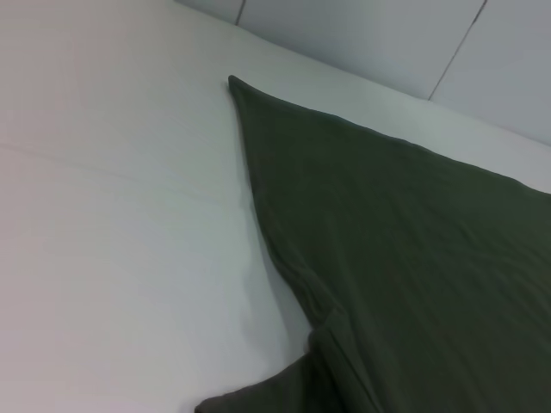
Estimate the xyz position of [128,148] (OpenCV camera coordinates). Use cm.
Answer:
(-10.2, -4.4, 38.0)

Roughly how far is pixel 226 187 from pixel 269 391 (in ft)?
0.597

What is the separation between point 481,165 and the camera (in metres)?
0.731

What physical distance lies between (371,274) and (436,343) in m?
0.062

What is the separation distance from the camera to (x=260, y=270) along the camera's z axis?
31.6 centimetres

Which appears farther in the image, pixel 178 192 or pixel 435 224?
pixel 435 224

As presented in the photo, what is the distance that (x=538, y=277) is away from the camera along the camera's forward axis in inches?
18.56

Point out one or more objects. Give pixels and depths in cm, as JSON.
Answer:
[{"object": "shirt", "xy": [405, 258], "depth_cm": 39.9}, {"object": "smooth table", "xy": [112, 215], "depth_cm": 30.5}]

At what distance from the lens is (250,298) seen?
290 mm

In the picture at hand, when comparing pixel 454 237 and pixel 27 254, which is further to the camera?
pixel 454 237

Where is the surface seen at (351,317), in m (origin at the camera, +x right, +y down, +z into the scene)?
(0.048, 0.063, 0.307)

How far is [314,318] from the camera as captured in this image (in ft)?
0.972

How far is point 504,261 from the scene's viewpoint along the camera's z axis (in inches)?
18.46

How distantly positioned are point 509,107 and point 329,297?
0.870m

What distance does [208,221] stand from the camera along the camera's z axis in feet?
1.115

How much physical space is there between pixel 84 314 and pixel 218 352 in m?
0.063

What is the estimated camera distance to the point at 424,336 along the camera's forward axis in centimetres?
32.1

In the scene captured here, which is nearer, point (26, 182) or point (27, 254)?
point (27, 254)
